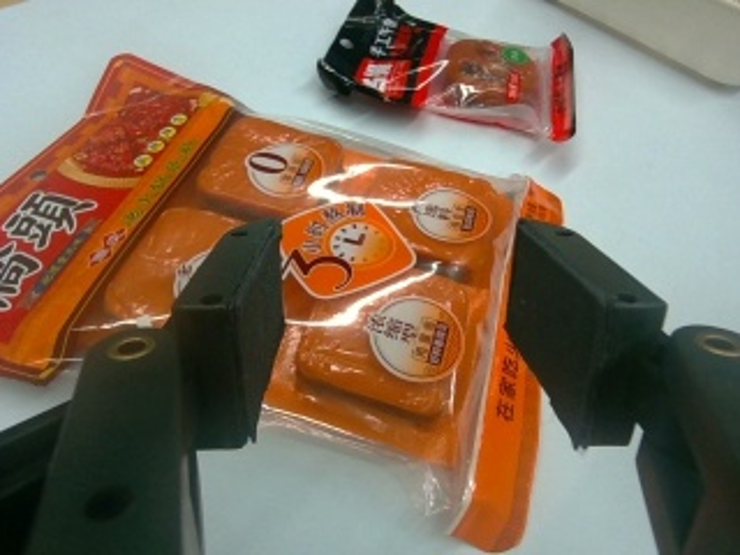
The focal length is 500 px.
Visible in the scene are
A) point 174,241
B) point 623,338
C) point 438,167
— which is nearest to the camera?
point 623,338

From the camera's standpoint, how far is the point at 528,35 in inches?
14.68

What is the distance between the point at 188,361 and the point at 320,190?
0.530 feet

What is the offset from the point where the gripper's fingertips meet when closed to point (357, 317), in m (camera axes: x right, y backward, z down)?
(-0.009, -0.082, 0.020)

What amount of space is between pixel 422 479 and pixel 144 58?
29.1 cm

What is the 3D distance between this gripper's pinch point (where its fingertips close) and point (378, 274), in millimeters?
95

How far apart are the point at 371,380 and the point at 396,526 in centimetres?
4.9

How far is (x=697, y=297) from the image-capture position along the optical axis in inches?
9.58

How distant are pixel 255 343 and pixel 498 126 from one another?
25.9 centimetres

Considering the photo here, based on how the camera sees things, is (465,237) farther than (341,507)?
Yes

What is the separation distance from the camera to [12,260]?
20.7cm

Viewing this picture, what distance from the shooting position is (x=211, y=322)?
7.6cm

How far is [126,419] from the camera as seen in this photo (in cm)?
6.1

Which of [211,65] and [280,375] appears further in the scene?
[211,65]

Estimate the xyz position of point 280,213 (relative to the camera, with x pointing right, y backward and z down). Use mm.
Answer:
(-39, -221, -28)

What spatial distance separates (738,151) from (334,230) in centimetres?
27.3

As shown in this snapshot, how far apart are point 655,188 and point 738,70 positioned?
5.24 inches

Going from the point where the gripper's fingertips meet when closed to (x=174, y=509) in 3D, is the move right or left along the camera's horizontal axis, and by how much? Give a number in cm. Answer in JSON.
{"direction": "left", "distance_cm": 2.4}

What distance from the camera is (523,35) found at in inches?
14.66

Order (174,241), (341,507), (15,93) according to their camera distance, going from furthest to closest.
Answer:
(15,93), (174,241), (341,507)

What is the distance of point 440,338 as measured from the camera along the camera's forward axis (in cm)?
18.6

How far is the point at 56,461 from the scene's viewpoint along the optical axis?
55mm

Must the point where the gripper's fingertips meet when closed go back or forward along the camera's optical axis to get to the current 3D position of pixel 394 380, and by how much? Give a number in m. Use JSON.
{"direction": "forward", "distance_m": 0.070}

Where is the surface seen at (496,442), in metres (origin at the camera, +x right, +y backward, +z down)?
(0.045, -0.180, 0.059)

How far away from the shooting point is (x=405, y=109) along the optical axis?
0.997 ft

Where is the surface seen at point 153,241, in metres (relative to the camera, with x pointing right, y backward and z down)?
(-0.090, -0.208, -0.015)
